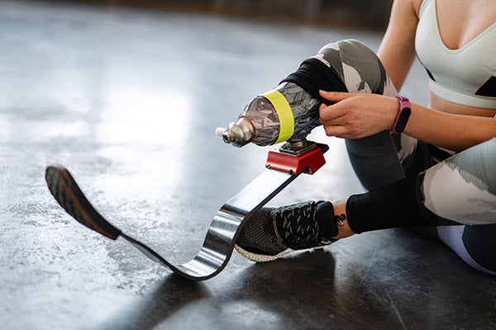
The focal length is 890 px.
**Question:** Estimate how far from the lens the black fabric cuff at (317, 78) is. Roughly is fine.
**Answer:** 1.3 metres

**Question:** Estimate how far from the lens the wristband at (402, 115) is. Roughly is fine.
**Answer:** 1.3 metres

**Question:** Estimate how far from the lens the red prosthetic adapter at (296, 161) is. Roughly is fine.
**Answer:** 1.3 metres

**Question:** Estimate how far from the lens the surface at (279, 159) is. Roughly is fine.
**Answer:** 1.4 metres

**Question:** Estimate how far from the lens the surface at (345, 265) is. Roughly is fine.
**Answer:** 1.5 metres

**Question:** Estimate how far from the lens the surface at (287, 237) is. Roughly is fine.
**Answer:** 1.4 metres

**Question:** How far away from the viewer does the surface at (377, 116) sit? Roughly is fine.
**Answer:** 1.3 metres

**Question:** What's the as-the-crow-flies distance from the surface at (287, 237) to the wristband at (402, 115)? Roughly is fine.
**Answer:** 0.3 metres

